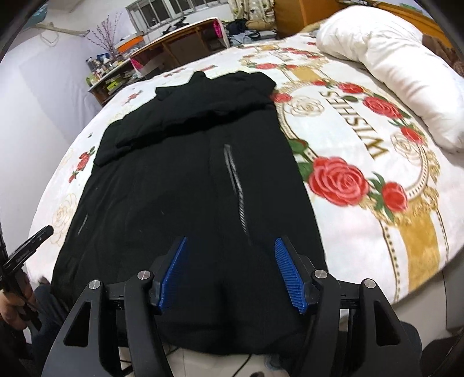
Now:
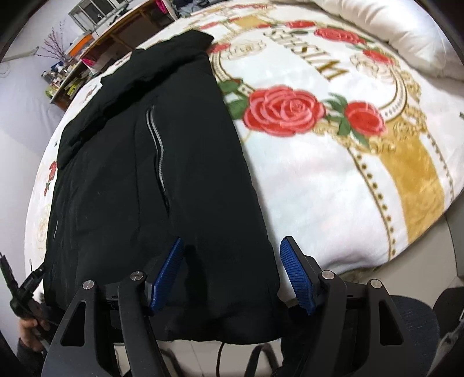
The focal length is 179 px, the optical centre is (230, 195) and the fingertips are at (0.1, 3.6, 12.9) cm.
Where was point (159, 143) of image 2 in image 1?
[238, 188]
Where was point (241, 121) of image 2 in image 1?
[307, 184]
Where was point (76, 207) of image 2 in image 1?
[127, 217]
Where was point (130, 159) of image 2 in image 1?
[205, 192]
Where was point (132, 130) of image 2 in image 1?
[206, 163]
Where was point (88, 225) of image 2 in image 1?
[140, 238]
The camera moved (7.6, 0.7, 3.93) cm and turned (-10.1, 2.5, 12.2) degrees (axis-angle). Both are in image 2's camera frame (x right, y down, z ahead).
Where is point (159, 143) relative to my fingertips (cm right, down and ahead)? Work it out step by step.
Match in image 1: (238, 188)
Lens distortion: too large to triangulate
Depth by eye ≈ 18.2 cm
Right of the camera ≈ -7.9 cm
Down from the camera ≈ -5.7 cm
Offset = (right, down, depth) - fingertips = (-7.9, -5.7, 18.2) - (0.1, 3.6, 12.9) = (-8.0, -9.3, 5.3) cm
Between the fingers? no
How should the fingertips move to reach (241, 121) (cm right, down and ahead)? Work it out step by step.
Match in image 1: (307, 184)
Lens distortion: too large to triangulate
Depth by eye ≈ 19.2 cm
Right of the camera ≈ 1.3 cm
Down from the camera ≈ -8.5 cm
Offset = (right, down, depth) - fingertips = (1.3, -8.5, 19.2) - (0.1, 3.6, 12.9) = (1.2, -12.1, 6.3) cm
Between the fingers? no
